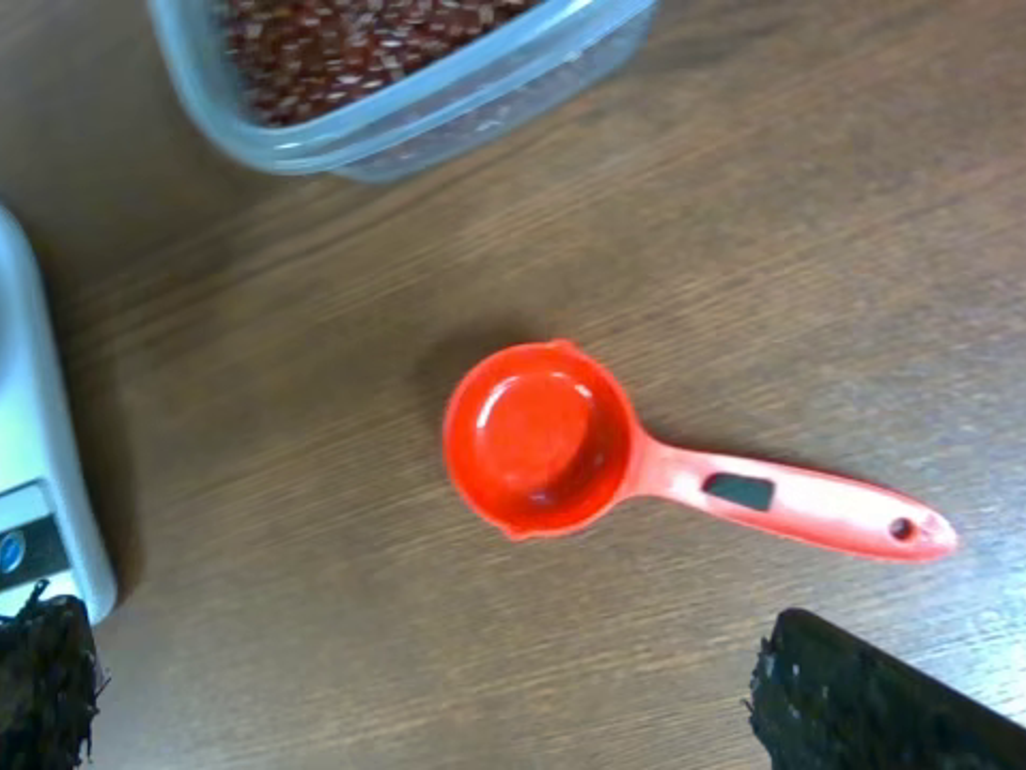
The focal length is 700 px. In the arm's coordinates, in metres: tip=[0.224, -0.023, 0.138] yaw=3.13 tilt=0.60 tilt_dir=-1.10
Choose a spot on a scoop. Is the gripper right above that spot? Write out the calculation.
Scoop: pixel (554, 452)
Spot straight below the gripper: (558, 534)
Error right in the image ≈ -0.002 m
Error up in the image ≈ 0.025 m
Image right, in the arm's axes = (cos(yaw), sin(yaw)) = (cos(3.13), sin(3.13)) = (-1.000, 0.012)
Image up, in the arm's axes = (-sin(yaw), cos(yaw)) = (-0.012, -1.000)
Move = error right · image right + error up · image up = -0.002 · (-1.000, 0.012) + 0.025 · (-0.012, -1.000) = (0.002, -0.025) m
Goal = tip + move = (0.224, -0.023) + (0.002, -0.025) = (0.226, -0.048) m
Length of the move = √(0.002² + (-0.025)²) = 0.025 m
Lined up (within 0.02 m)? 0.025 ≥ 0.02, so no
